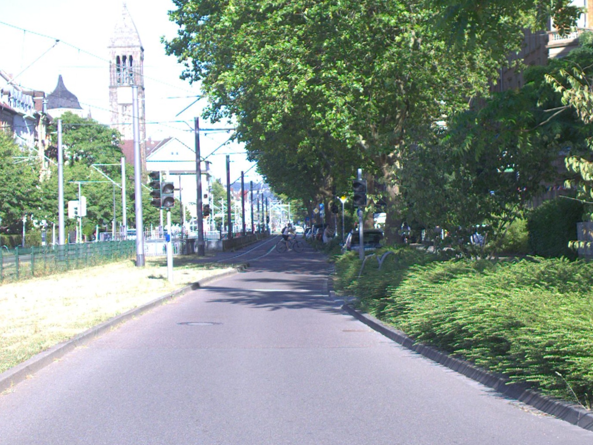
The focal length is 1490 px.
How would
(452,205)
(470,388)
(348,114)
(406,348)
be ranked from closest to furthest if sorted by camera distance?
(470,388)
(406,348)
(452,205)
(348,114)

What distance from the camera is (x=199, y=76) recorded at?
166 feet

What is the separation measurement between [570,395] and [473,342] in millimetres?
4032

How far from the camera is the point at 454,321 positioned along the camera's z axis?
17.4 m

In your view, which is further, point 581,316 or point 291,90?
point 291,90

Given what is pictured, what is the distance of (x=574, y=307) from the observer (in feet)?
46.1

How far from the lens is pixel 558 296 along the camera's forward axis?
15.4m

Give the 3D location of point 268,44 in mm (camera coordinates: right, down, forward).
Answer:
(-843, -5357, 45143)

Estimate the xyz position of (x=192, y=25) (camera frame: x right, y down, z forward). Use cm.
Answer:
(-326, -613, 4666)

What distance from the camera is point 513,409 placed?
1318cm

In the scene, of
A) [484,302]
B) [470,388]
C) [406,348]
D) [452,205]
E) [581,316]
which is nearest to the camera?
[581,316]

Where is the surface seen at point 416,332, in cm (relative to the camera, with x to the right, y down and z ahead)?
(170, 156, 2122)

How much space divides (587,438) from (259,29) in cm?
3453

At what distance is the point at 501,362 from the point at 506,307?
718mm

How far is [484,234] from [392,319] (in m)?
2.26

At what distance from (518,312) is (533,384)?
110 cm

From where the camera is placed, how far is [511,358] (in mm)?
15108

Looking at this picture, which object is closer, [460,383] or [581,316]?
[581,316]

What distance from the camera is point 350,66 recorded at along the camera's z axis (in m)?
44.8

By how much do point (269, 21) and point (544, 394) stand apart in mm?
35922

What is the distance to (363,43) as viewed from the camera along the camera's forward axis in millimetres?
44705

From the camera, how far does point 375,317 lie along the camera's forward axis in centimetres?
2633

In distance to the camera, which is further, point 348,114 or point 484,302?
point 348,114
